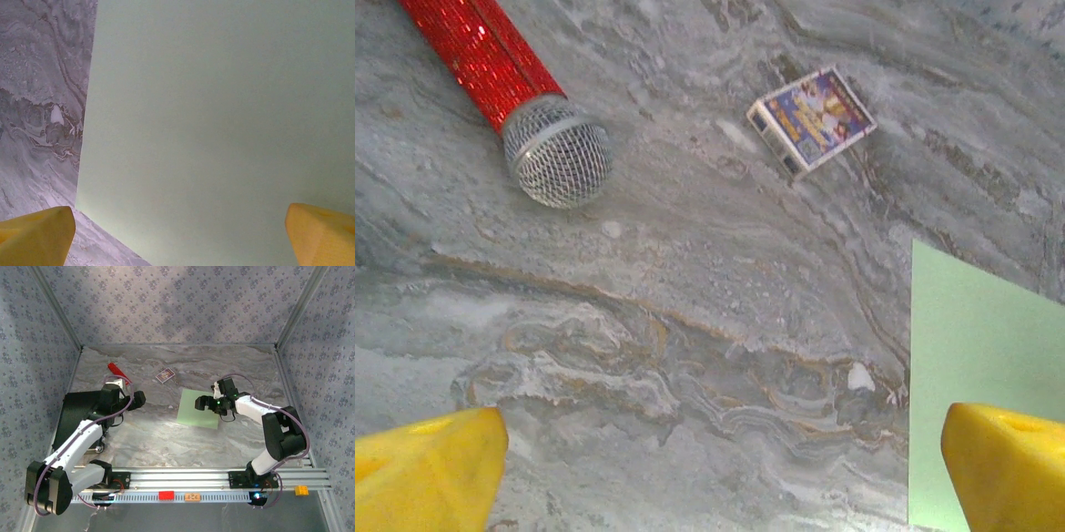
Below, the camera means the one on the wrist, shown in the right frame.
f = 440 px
Measured point to point, the small purple-and-white card box seen at (811,119) and the red glittery microphone seen at (521,99) are 19.2 centimetres apart.
A grasp on the small purple-and-white card box seen at (811,119) requires a jaw opening of about 5.9 centimetres.
Looking at the red glittery microphone seen at (521,99) and the small purple-and-white card box seen at (811,119), what sits nearer the lens is the red glittery microphone.
